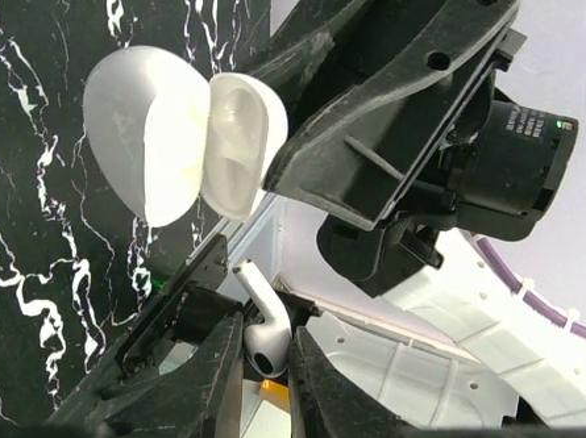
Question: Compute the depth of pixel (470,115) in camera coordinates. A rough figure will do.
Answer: ~27 cm

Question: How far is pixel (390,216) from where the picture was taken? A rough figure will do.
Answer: ~31 cm

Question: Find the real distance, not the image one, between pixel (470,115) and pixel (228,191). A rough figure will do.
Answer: ~17 cm

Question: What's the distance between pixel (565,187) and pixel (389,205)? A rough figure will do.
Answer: ~45 cm

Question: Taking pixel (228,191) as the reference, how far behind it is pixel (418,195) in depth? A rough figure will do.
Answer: ~16 cm

